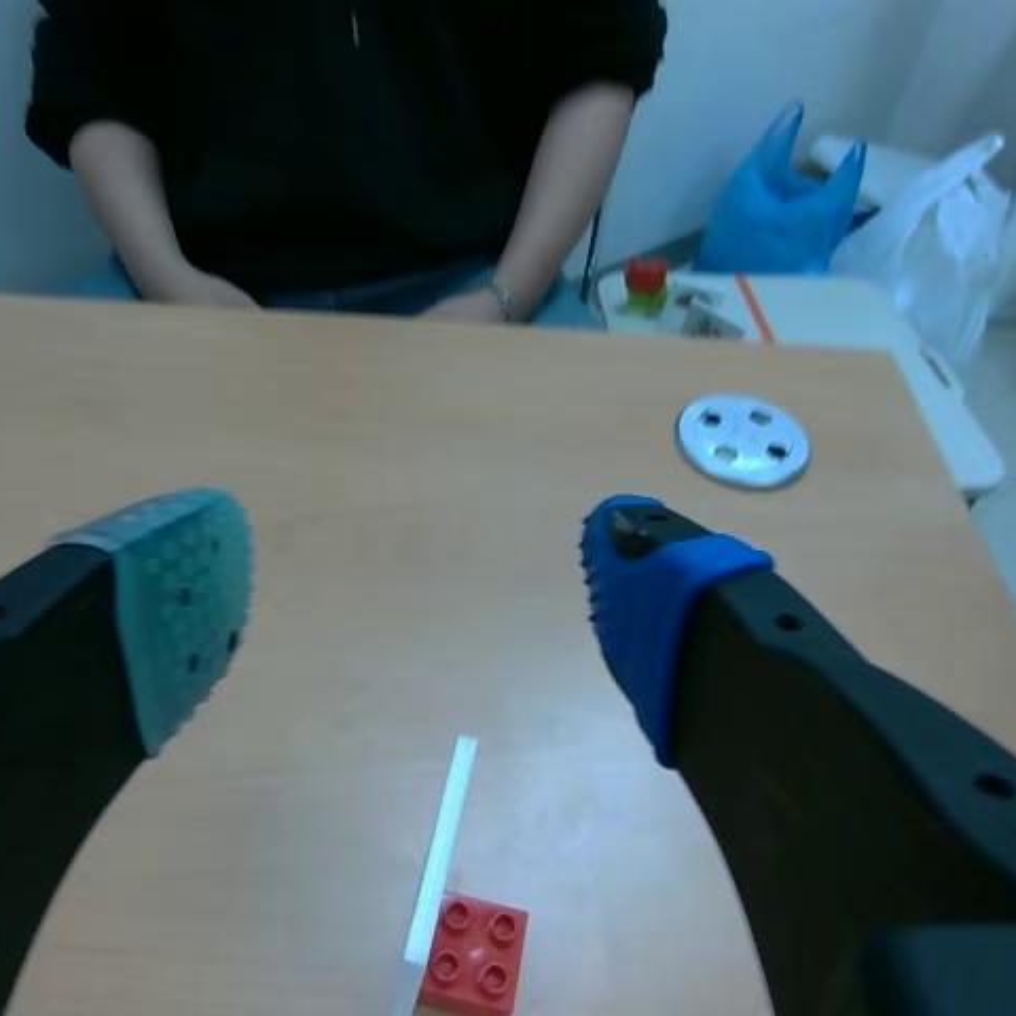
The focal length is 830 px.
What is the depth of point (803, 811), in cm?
8.8
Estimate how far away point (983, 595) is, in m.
0.421
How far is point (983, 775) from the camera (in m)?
0.071
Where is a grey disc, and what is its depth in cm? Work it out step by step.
Location: (744, 441)
Endpoints: (675, 428), (806, 454)
Size in the image = √((806 − 675)² + (454 − 428)²) = 134 px
True size ≈ 7.4 cm
Depth = focal length × true size / size in the image = 830 × 7.4 / 134 = 45.8 cm
